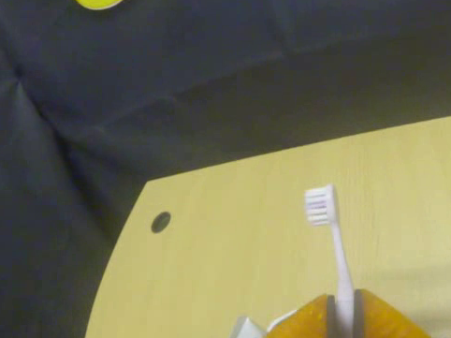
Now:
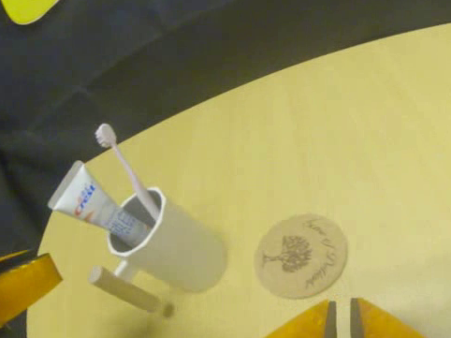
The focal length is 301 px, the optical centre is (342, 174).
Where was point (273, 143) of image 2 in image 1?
[432, 232]
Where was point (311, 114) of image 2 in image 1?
out of view
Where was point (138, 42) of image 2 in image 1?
[252, 57]
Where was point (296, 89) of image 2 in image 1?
[449, 153]
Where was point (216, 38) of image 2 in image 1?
[357, 71]
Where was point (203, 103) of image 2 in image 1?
[324, 139]
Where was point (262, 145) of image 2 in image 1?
[418, 231]
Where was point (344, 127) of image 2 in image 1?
out of view
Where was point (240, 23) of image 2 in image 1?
[390, 58]
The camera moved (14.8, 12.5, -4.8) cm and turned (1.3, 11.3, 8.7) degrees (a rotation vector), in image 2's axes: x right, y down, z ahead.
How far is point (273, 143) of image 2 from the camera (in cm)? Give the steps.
In image 1: (432, 232)
Lens distortion: too large to triangulate
Depth ~ 41.6 cm
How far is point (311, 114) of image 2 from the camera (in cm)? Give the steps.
In image 1: out of view, so can't triangulate
Depth ~ 44.1 cm
